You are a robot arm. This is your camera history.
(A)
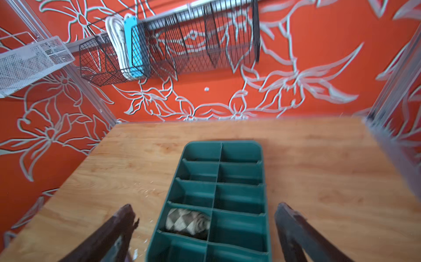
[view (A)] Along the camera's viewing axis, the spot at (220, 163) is forty-three centimetres out.
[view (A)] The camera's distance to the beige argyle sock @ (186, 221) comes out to thirty-four centimetres.
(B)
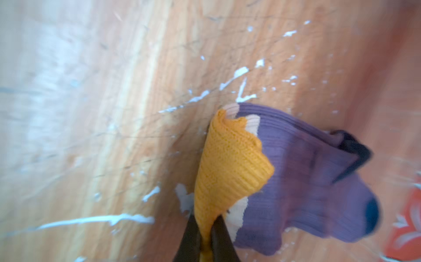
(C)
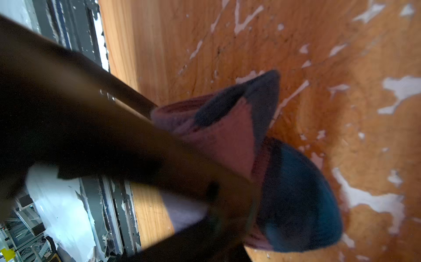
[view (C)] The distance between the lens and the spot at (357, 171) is seven centimetres.
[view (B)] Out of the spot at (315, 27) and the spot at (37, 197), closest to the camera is the spot at (37, 197).
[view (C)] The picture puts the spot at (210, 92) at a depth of ten centimetres.
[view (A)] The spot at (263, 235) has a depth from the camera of thirty-one centimetres.
